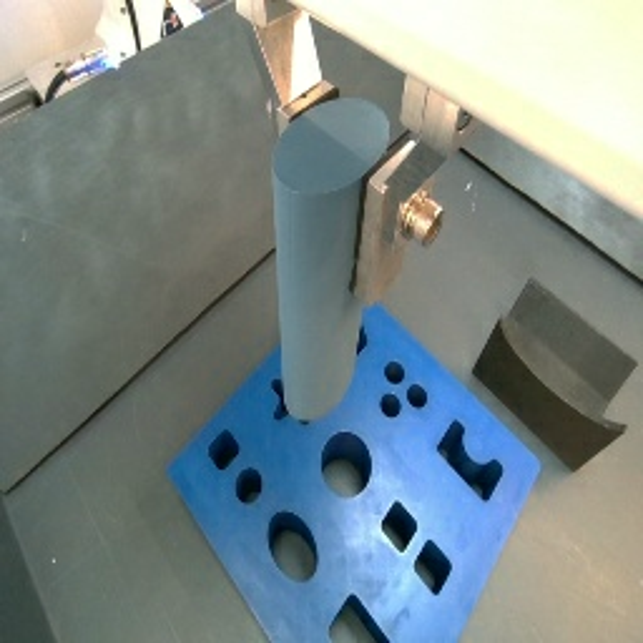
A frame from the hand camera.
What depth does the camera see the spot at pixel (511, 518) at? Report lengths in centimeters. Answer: 31.6 cm
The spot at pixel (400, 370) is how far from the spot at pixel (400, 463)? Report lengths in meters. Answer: 0.072 m
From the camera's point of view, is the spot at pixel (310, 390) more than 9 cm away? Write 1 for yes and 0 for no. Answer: 1
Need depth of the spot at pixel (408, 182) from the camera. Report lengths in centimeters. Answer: 11.3 cm
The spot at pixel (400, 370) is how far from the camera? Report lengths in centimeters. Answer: 38.0 cm
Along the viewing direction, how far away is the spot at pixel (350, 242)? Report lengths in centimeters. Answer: 12.8 cm
